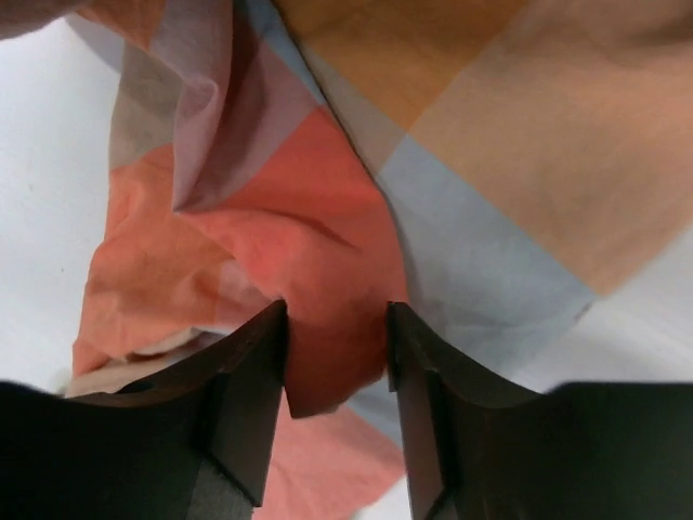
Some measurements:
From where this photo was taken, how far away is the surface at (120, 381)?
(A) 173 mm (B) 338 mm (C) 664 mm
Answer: A
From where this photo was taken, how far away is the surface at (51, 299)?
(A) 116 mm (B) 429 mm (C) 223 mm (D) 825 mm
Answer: C
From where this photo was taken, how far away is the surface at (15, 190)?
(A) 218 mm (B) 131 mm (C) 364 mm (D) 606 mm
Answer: A
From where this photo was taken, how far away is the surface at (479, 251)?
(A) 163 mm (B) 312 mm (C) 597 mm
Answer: A
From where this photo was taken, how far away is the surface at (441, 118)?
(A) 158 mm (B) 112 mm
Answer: A
